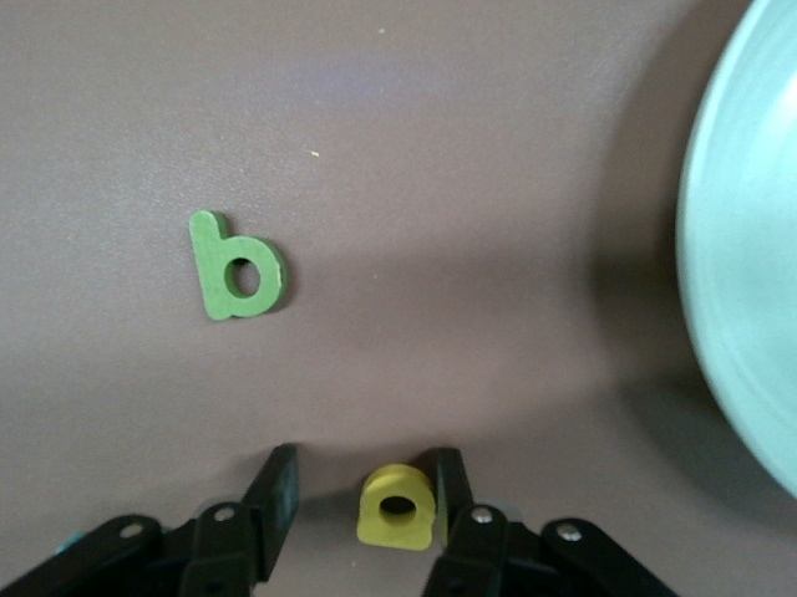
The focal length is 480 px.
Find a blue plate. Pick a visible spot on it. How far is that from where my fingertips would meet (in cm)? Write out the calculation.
Where the fingertips would meet: pixel (369, 475), depth ≈ 16.4 cm
Blue plate: pixel (737, 218), depth ≈ 13.8 cm
Ahead = object depth - fingertip depth = 13.8 - 16.4 = -2.6 cm
Right of the fingertips ≈ 10.8 cm
Down from the fingertips ≈ -8.4 cm
Distance = sqrt(ahead^2 + right^2 + down^2) = sqrt((-2.6)^2 + 10.8^2 + (-8.4)^2) = 13.9 cm
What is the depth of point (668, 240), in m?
0.146
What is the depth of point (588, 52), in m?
0.139
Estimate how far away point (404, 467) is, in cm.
15.4
